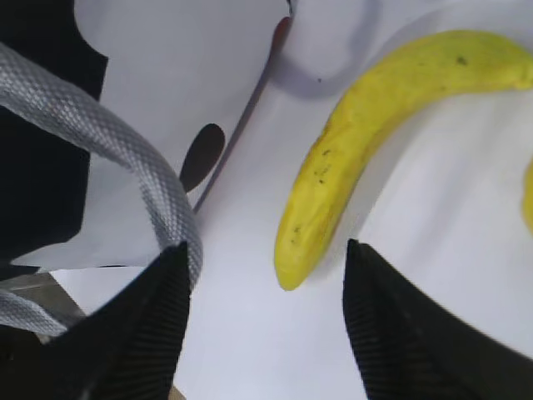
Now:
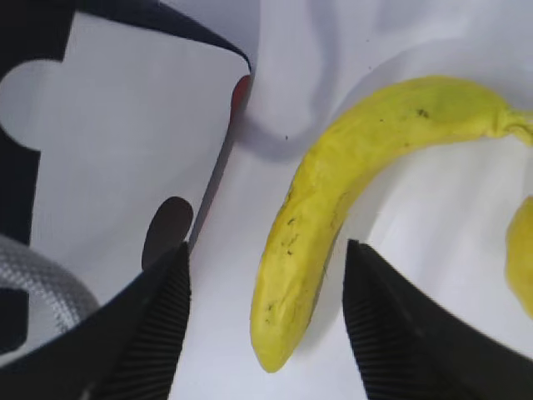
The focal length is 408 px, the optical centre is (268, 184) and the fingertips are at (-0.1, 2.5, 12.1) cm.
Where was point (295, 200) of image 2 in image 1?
[332, 133]
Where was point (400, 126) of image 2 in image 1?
[440, 71]
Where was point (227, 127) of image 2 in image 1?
[266, 63]
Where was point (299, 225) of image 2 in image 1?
[333, 156]
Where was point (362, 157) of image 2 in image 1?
[400, 97]
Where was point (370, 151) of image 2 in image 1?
[408, 92]
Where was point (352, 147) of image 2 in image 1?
[392, 88]
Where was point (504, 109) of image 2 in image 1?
[531, 63]
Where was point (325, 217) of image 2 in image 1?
[358, 151]
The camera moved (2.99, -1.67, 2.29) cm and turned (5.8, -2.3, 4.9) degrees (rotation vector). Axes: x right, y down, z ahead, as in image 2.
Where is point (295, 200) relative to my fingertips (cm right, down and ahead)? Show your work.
In image 1: (332, 133)
Lens distortion: small
With the camera's turn undone = (332, 133) rotated by (-5.8, 2.3, -4.9) degrees = (345, 168)
Parallax in x = 345 - 295 = 50 px
Pixels from centre = 345 - 268 = 77 px
Depth = (focal length · move right - pixels from centre · move ahead) / parallax = (408 · 2.99 - 77 · 2.29) / 50 = (1219.92 - 176.33) / 50 = 1043.59 / 50 = 20.9 cm
Right of the camera = (x - centre x) · depth / focal length = (295 - 268) · 20.9 / 408 = 1.4 cm
Down from the camera = (y - centre y) · depth / focal length = (200 - 184) · 20.9 / 408 = 0.8 cm
Offset = (right, down, depth) - fingertips = (1.4, 0.8, 20.9) - (-0.1, 2.5, 12.1) = (1.5, -1.7, 8.8) cm
Between the fingers? no
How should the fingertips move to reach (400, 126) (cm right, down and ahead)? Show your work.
In image 1: (440, 71)
Lens distortion: small
With the camera's turn undone = (440, 71) rotated by (-5.8, 2.3, -4.9) degrees = (447, 98)
Parallax in x = 447 - 400 = 47 px
Pixels from centre = 447 - 268 = 179 px
Depth = (focal length · move right - pixels from centre · move ahead) / parallax = (408 · 2.99 - 179 · 2.29) / 47 = (1219.92 - 409.91) / 47 = 810.01 / 47 = 17.2 cm
Right of the camera = (x - centre x) · depth / focal length = (400 - 268) · 17.2 / 408 = 5.6 cm
Down from the camera = (y - centre y) · depth / focal length = (126 - 184) · 17.2 / 408 = -2.4 cm
Offset = (right, down, depth) - fingertips = (5.6, -2.4, 17.2) - (-0.1, 2.5, 12.1) = (5.7, -4.9, 5.1) cm
Between the fingers? no
